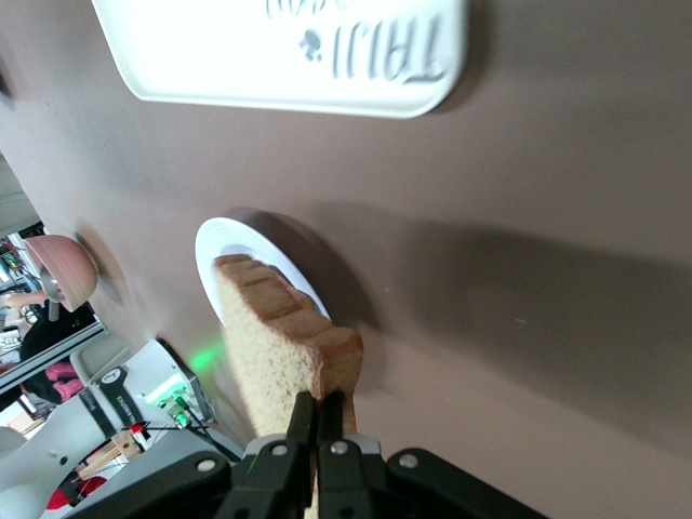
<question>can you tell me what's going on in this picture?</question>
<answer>a black gripper is holding a piece of bread above a brownish table, with a small white plate, a white tray with lettering, a pink bowl and a white robot arm also in view.</answer>
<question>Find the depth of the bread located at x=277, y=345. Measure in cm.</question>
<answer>17.3 cm</answer>
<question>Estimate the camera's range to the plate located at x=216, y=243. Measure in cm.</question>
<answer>41.8 cm</answer>
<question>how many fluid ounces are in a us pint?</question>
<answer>there are 16 us fluid ounces in a us pint.</answer>
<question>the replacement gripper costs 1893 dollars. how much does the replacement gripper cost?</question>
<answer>1893 dollars</answer>
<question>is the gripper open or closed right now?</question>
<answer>it's closed on the piece of bread.</answer>
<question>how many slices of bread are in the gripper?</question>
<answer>just one</answer>
